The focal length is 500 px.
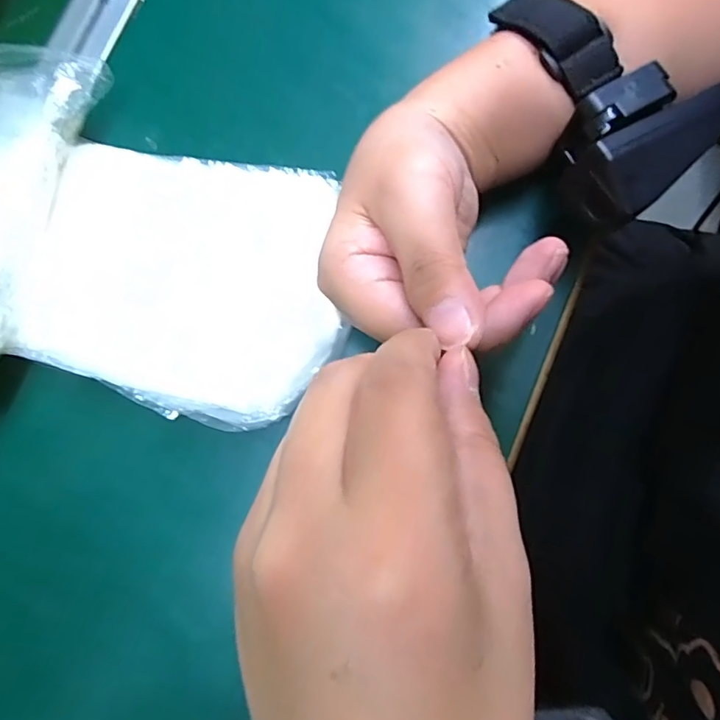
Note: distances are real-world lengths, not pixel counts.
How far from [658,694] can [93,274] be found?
308 millimetres

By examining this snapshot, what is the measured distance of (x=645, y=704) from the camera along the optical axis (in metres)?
0.210

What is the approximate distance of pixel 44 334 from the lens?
0.242m

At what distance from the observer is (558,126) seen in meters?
0.206

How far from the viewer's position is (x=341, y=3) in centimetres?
27.2

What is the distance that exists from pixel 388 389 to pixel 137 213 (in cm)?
20.8

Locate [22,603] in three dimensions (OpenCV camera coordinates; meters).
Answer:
(-0.165, 0.117, 0.244)

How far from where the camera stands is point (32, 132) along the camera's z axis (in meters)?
0.232

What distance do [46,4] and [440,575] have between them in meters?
0.389

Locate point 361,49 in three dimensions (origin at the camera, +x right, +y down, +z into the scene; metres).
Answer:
(0.000, -0.177, 0.270)

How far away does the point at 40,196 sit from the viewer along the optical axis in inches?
9.23

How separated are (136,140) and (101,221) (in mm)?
56

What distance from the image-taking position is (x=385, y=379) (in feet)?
0.383

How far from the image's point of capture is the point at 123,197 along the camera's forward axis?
0.255 m

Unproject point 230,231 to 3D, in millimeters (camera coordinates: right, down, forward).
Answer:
(-67, -67, 251)

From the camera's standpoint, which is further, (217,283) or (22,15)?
(22,15)

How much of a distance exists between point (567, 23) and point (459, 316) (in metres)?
0.138

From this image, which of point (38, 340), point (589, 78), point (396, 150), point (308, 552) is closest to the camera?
point (308, 552)

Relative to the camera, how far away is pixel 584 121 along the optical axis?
0.627 ft

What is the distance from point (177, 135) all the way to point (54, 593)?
0.245 metres

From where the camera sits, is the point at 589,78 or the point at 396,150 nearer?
the point at 396,150

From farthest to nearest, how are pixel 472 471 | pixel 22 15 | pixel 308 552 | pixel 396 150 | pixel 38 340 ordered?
pixel 22 15, pixel 38 340, pixel 396 150, pixel 472 471, pixel 308 552

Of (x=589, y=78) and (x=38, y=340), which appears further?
(x=38, y=340)
